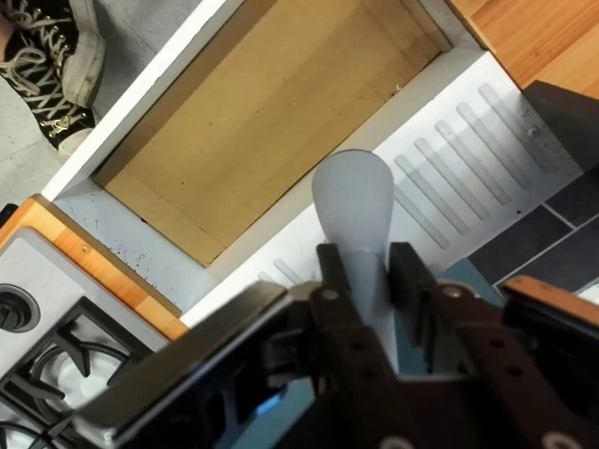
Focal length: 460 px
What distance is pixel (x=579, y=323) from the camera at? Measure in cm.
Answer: 11.1
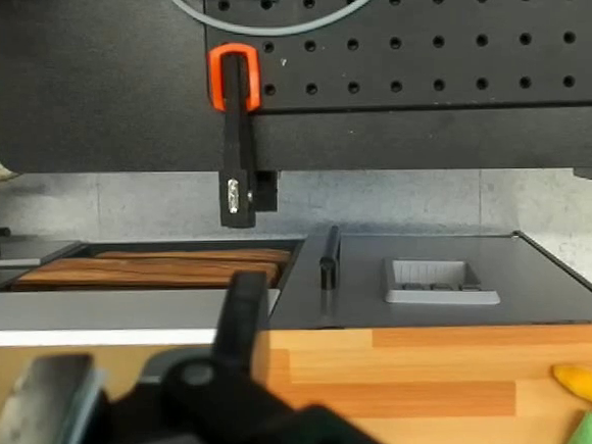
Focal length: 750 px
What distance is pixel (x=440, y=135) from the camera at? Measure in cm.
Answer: 46.2
